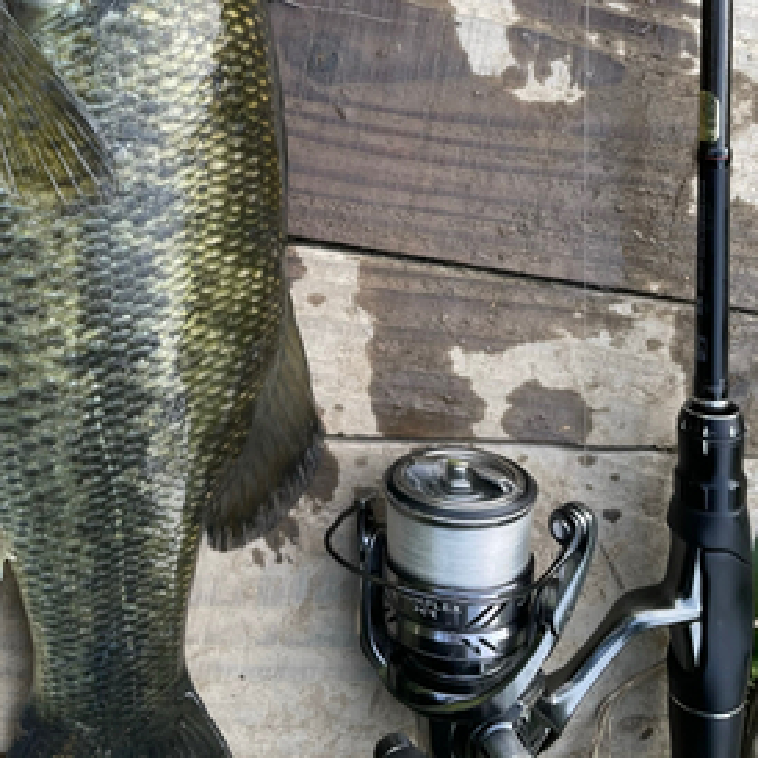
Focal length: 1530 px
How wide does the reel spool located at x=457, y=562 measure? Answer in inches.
1.7 inches
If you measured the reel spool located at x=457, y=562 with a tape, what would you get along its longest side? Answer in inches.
2.8 inches
